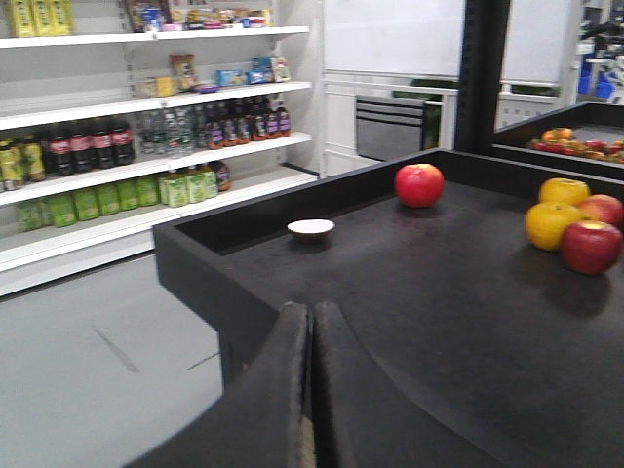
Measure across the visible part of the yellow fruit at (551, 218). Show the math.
Real size ≈ 8.2 cm
Edge pixels: (533, 243), (564, 202)
Size in pixels = √((564 - 533)² + (243 - 202)²) = 51 px
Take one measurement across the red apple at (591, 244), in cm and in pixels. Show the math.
Real size ≈ 8.0 cm
Edge pixels: (589, 274), (593, 221)
Size in pixels = √((593 - 589)² + (274 - 221)²) = 53 px
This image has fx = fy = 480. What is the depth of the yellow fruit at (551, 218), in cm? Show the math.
Distance from the camera = focal length × real size / size in pixels = 480 × 8.2 / 51 = 77.2 cm
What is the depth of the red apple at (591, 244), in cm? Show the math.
Distance from the camera = focal length × real size / size in pixels = 480 × 8.0 / 53 = 72.5 cm
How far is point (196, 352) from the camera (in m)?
1.721
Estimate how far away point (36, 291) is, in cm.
216.8
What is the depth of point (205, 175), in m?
2.649
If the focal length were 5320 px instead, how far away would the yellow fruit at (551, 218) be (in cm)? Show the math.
Distance from the camera = focal length × real size / size in pixels = 5320 × 8.2 / 51 = 855.4 cm
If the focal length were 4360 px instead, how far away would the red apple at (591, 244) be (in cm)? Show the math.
Distance from the camera = focal length × real size / size in pixels = 4360 × 8.0 / 53 = 658.1 cm
